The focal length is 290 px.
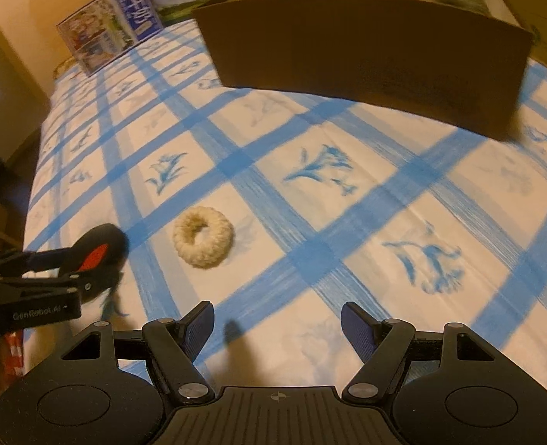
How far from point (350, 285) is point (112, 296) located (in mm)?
190

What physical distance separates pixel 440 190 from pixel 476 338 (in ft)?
0.498

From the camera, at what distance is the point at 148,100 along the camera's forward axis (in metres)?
0.399

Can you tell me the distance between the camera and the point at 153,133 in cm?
33.3

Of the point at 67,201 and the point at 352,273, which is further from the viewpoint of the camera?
the point at 67,201

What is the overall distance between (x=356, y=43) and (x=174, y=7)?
2.578 ft

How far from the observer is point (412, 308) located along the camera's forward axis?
155mm

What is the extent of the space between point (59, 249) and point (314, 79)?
12.25 inches

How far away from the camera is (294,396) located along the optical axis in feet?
0.180

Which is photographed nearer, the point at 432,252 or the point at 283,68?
the point at 432,252

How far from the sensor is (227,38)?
27.6 cm

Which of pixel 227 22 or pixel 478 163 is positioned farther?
pixel 227 22

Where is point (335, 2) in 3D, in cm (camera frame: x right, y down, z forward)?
(5.1, -18.6, 18.9)

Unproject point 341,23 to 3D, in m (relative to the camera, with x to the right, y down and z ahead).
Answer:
(0.058, -0.174, 0.205)

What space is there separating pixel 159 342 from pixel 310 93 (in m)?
0.291

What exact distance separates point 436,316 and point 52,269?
325 mm

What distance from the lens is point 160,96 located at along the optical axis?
0.392 meters

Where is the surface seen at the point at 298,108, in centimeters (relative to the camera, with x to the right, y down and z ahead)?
(2.6, -11.8, 28.4)

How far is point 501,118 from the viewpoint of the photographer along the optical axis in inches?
7.31

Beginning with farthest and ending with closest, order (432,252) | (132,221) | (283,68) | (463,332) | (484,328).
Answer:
(283,68) > (132,221) > (432,252) > (484,328) > (463,332)

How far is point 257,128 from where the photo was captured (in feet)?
0.922

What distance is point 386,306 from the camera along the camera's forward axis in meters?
0.160

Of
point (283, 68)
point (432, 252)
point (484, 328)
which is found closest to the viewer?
point (484, 328)
